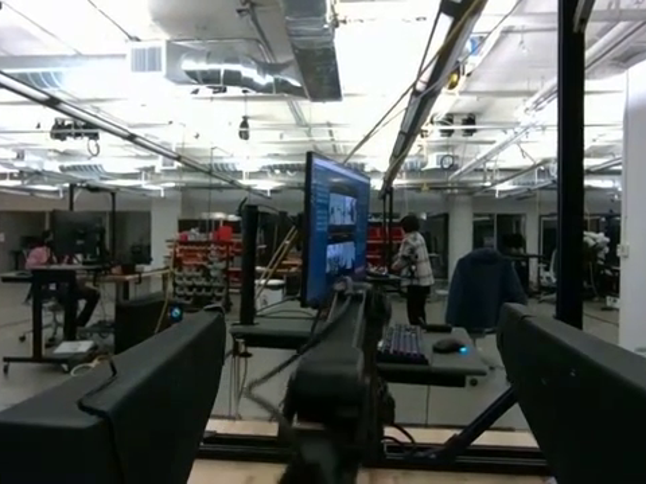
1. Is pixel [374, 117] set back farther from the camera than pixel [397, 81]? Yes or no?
Yes
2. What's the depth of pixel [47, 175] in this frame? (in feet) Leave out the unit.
18.6
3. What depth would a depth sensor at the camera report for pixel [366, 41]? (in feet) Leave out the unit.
12.3
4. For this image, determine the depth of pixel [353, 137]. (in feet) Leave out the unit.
17.9
